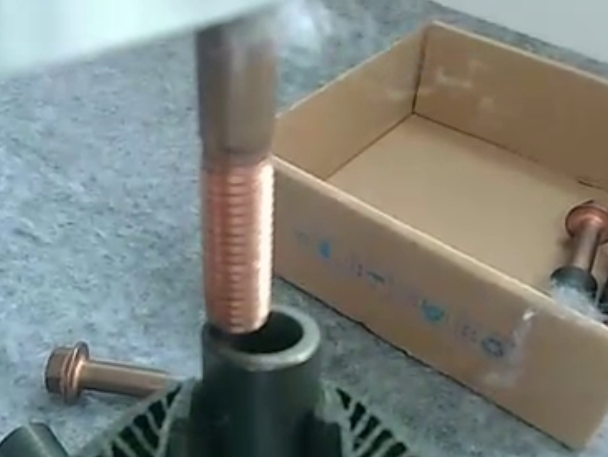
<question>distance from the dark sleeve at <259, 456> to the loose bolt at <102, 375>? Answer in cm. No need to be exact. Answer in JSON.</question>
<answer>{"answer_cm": 14}</answer>
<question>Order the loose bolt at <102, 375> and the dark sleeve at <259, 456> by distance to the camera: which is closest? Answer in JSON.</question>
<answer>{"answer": "dark sleeve"}</answer>
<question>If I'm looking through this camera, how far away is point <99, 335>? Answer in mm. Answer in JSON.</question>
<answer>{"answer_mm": 266}</answer>
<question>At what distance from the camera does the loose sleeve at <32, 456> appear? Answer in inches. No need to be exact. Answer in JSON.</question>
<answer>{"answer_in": 8}</answer>
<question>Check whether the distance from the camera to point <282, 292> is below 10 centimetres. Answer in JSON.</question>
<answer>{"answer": false}</answer>
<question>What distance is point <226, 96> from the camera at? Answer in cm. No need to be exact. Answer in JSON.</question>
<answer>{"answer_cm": 9}</answer>
